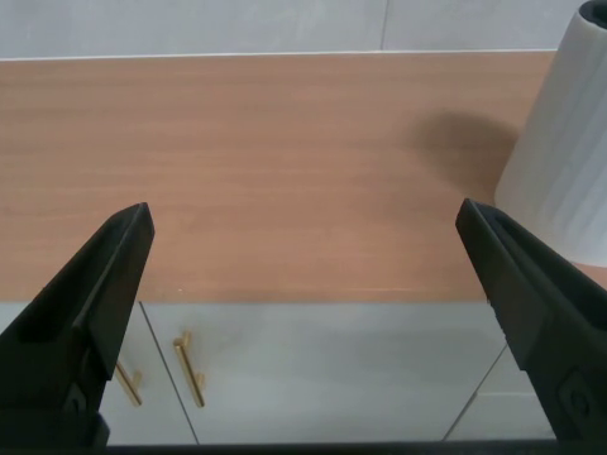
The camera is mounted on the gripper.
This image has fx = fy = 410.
Input: farther from camera: the spot at x=263, y=153 or the spot at x=600, y=139?
Output: the spot at x=263, y=153
Input: For this image, determine the depth of the spot at x=342, y=124. Answer in cm. Don't use digits.
Output: fifty-eight centimetres
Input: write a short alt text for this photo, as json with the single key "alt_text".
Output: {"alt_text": "a robot gripper's view of a wooden countertop with a white roll on the right and pale cabinets with gold handles below"}
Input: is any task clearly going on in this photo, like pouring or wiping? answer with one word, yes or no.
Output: no
Input: Between the spot at x=393, y=130 and the spot at x=134, y=29, how much farther out is the latter? Answer in cm. Don't use digits.
Output: sixteen centimetres
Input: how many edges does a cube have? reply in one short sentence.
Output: a cube has twelve edges.
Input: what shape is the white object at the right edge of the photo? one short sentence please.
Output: it's a cylinder.
